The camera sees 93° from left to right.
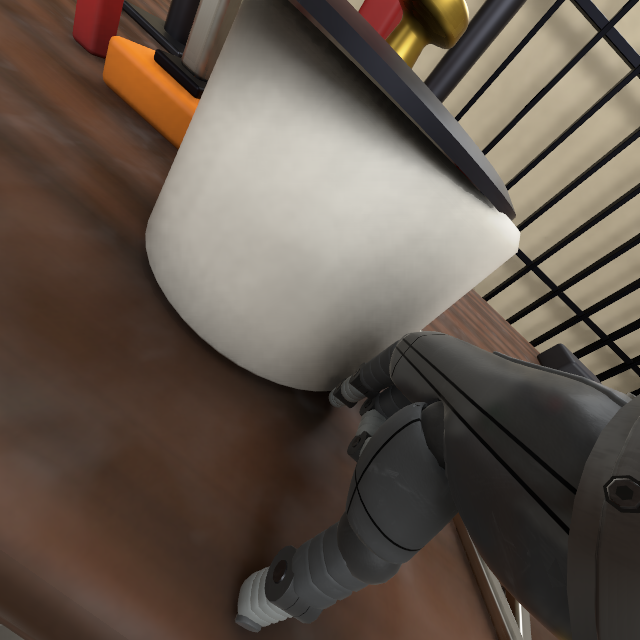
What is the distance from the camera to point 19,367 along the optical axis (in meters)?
0.103

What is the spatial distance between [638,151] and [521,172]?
481 mm

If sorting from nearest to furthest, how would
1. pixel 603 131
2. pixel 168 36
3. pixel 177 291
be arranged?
pixel 177 291, pixel 168 36, pixel 603 131

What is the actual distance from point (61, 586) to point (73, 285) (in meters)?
0.108

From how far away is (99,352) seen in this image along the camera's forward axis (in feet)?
0.398

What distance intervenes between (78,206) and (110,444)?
0.427 feet

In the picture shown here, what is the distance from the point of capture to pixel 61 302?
0.407 feet

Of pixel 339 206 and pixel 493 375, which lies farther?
pixel 339 206

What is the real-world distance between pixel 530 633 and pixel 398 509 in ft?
0.567

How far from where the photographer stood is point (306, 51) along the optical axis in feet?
0.301

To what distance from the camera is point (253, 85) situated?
0.104 metres

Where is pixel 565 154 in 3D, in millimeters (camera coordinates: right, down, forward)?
(1139, -768, 1392)

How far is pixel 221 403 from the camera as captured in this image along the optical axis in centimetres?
14.0

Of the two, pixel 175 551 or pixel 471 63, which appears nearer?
pixel 175 551

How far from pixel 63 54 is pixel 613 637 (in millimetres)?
408

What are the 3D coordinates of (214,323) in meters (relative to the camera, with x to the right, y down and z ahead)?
(-0.051, 0.002, 0.144)

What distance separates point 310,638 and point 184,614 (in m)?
0.047

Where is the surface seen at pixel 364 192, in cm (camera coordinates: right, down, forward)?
(1.5, -4.3, 10.1)

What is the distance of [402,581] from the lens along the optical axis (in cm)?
14.1

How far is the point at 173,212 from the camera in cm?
14.1

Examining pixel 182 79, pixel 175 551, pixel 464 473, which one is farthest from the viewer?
pixel 182 79

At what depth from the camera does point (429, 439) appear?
2.75 inches

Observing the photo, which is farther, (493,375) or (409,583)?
(409,583)
